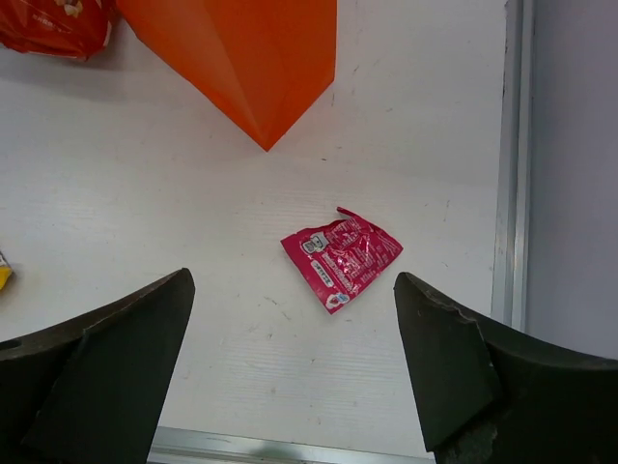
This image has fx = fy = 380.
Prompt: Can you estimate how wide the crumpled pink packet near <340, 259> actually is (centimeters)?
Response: 9.1 centimeters

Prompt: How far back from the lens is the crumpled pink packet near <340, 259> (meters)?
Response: 0.388 meters

